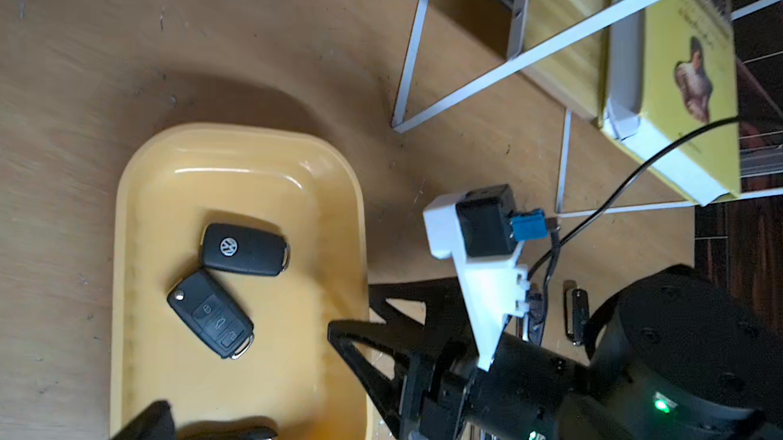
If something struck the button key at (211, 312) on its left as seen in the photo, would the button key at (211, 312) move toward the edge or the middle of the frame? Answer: the middle
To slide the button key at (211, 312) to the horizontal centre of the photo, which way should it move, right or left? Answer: right
